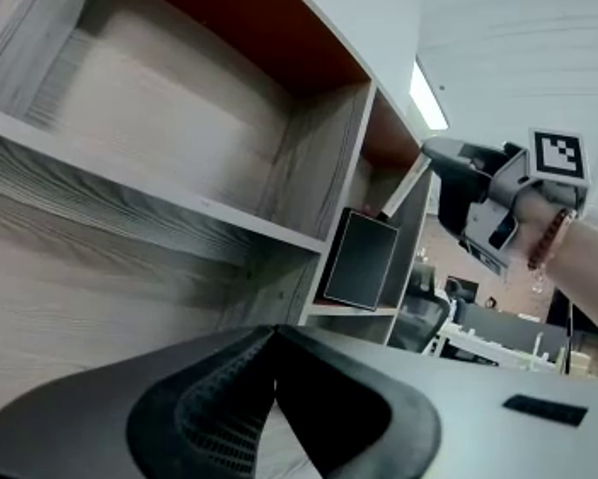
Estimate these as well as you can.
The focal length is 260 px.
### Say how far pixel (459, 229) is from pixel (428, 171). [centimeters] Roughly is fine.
20 cm.

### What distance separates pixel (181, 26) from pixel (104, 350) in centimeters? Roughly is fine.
39 cm.

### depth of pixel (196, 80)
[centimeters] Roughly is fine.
25 cm.

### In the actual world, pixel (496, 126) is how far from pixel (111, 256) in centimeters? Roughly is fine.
331 cm.

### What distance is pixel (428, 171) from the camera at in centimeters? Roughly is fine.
46 cm.

